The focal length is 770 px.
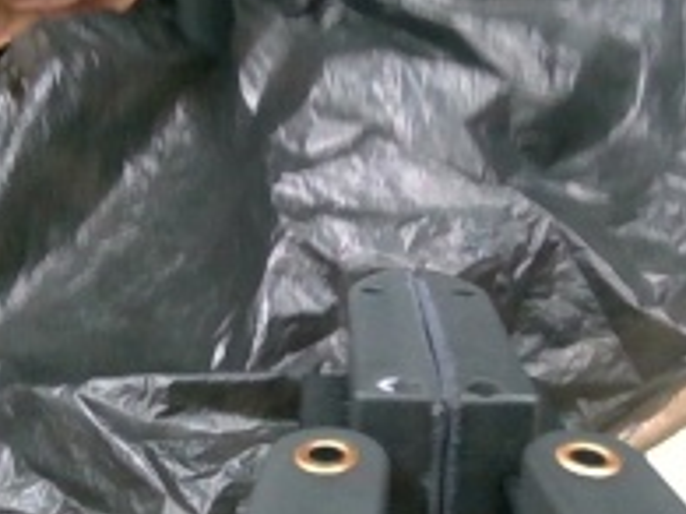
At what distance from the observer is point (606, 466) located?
2.71 inches

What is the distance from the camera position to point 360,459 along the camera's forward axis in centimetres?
6.8

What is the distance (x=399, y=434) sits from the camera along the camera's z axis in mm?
77

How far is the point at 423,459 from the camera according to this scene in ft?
0.253
